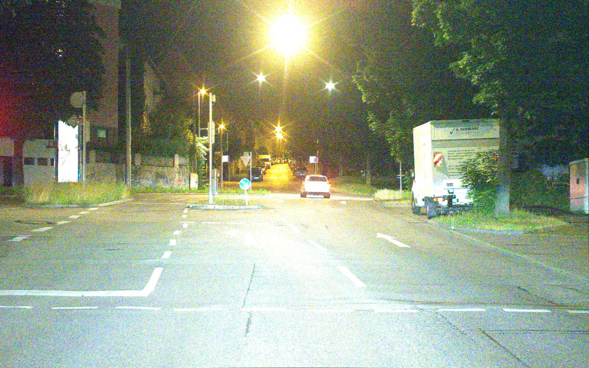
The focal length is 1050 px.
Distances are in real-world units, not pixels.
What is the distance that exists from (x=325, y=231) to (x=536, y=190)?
18.3 m

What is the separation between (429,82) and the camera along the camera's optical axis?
42425 millimetres

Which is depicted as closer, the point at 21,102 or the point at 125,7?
the point at 21,102

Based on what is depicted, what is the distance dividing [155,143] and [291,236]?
4845 cm

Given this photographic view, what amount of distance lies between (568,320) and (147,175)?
2372 inches

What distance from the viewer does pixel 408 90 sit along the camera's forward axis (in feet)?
146

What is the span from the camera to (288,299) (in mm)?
12441

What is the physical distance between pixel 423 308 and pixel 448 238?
13093mm

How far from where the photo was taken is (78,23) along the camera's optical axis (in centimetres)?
5072

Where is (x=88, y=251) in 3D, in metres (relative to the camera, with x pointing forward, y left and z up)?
(18.76, 3.63, -1.27)

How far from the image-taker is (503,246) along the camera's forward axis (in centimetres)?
2177

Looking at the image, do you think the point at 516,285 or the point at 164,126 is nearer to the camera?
the point at 516,285

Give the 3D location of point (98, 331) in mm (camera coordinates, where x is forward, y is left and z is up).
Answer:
(9863, 1821, -1407)

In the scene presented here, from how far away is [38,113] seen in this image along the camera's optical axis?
4879 centimetres

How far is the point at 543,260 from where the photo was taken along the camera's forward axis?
1829cm

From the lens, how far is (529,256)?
62.8 feet

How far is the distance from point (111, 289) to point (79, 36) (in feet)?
127

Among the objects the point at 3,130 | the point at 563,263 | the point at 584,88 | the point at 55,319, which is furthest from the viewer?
the point at 3,130

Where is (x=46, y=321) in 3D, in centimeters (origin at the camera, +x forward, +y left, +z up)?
(1043, 244, -140)

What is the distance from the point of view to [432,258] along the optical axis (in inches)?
739

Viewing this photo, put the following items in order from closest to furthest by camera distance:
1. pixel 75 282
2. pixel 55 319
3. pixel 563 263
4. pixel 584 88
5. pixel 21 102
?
1. pixel 55 319
2. pixel 75 282
3. pixel 563 263
4. pixel 584 88
5. pixel 21 102

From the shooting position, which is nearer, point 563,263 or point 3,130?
point 563,263

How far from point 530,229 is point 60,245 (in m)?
11.1
